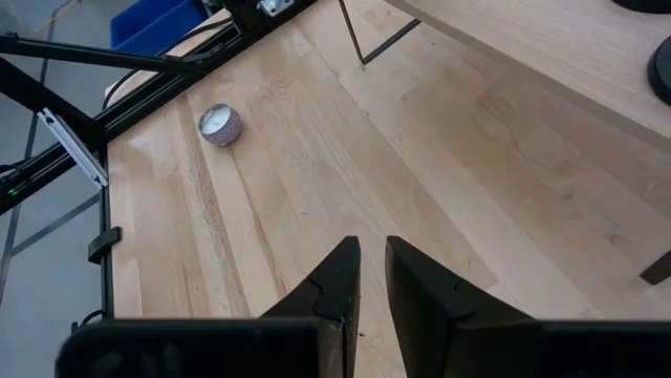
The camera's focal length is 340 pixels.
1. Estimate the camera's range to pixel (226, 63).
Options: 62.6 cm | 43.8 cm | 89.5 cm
62.6 cm
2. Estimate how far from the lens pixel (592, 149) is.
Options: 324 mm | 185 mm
324 mm
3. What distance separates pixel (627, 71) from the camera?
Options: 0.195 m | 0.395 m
0.195 m
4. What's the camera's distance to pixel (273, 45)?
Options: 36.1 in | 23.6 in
23.6 in
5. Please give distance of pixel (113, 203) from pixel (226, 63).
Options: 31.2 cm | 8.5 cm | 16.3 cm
31.2 cm
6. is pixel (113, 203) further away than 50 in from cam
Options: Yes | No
No
